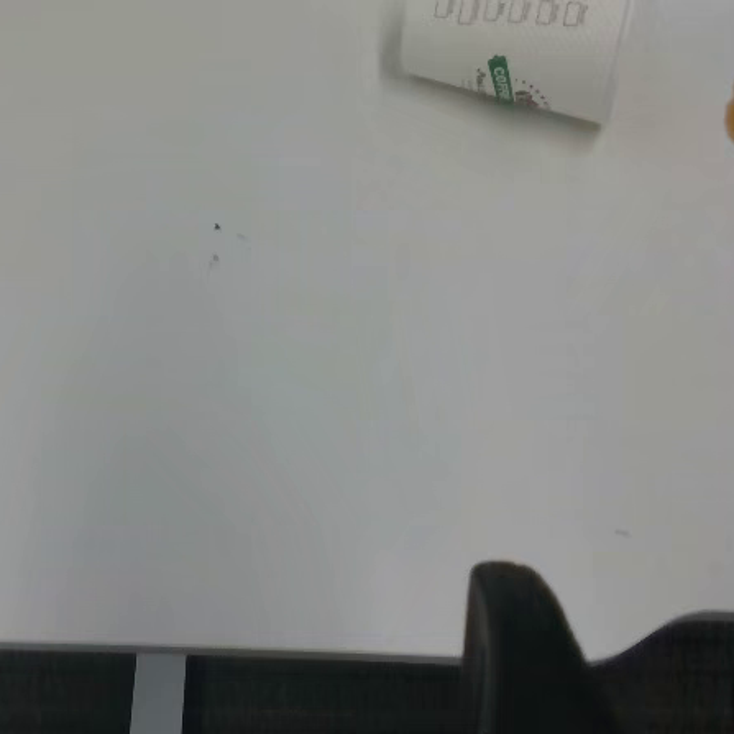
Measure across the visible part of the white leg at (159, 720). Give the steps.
Physical size ≈ 6.5 cm
Opposite edges: (132, 719), (181, 722)
Size in pixels = √((181 − 132)² + (722 − 719)²) = 49 px
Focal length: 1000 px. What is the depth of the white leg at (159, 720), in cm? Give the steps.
Depth = focal length × physical size ÷ size in pixels = 1000 × 6.5 ÷ 49 = 132.7 cm
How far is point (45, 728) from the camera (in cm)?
131.6
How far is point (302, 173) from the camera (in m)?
0.603
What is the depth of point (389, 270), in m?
0.572
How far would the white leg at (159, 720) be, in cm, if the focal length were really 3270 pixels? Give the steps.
Depth = focal length × physical size ÷ size in pixels = 3270 × 6.5 ÷ 49 = 433.8 cm
